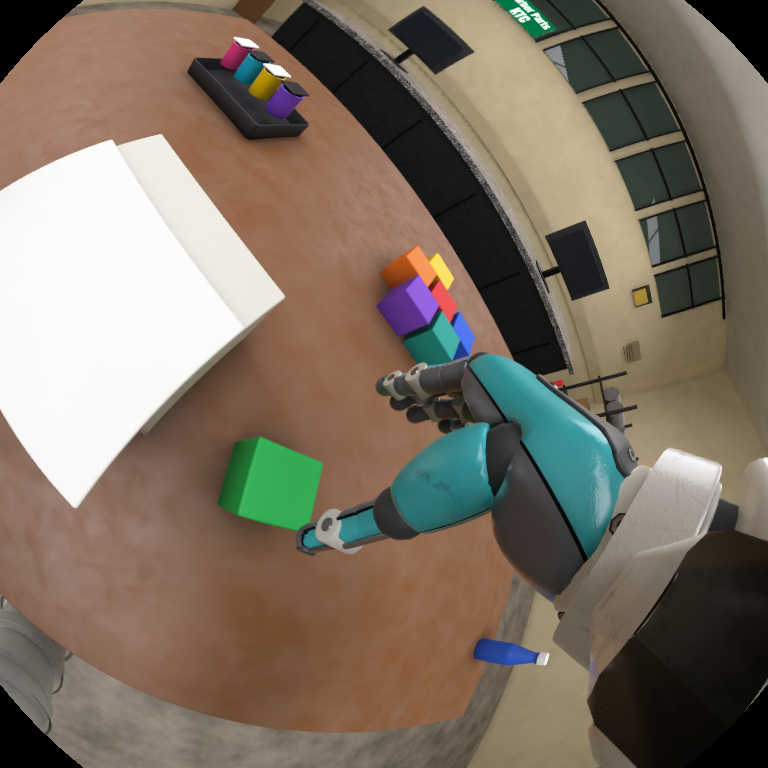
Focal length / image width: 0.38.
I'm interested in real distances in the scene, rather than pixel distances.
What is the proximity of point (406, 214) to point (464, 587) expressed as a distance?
2.289 ft

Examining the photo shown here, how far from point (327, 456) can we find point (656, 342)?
577.4cm

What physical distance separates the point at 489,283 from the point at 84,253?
237.2cm

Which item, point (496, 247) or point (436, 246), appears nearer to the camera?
point (436, 246)

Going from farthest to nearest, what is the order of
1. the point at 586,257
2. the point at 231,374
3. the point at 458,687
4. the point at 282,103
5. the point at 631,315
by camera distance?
the point at 631,315
the point at 586,257
the point at 458,687
the point at 282,103
the point at 231,374

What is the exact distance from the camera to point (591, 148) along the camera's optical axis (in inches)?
89.74

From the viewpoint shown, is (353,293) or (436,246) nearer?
(353,293)

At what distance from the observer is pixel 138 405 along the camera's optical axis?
99mm

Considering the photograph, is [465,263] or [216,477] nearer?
[216,477]

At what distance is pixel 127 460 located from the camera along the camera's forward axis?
0.144 m

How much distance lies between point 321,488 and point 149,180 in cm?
28.8

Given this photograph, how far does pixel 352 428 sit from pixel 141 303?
0.234m

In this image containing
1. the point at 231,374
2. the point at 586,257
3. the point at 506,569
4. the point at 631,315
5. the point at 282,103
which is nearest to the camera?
the point at 231,374

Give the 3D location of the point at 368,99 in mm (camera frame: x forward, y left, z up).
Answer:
(1421, 113, 2068)

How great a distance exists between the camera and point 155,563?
0.444 ft

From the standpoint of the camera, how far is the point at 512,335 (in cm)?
232.6

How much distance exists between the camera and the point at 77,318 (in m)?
0.079

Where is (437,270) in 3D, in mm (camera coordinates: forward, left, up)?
(430, -83, 177)

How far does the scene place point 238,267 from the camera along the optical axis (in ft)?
0.525

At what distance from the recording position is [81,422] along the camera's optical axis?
7.6 centimetres

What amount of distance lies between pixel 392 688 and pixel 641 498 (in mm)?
431

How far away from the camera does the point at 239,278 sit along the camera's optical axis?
159 millimetres

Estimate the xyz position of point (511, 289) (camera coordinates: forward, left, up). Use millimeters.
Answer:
(2068, -996, 738)
